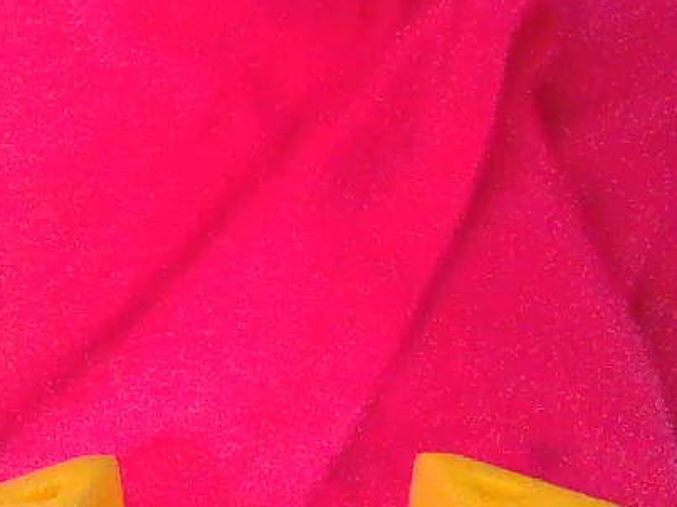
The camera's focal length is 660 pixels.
1. Tell me how far into the scene the surface at 110,267 sits, measured from the camera.
19.6 centimeters
2. Report the depth value at the surface at 178,162.
18.4 centimeters
3. Work out how far the surface at 672,486 is from the camera's viewpoint.
17.2 centimeters
4. Estimate how far from the lens the surface at 237,400 is.
19.4 centimeters
5. The surface at 469,118 — depth?
16.3 centimeters
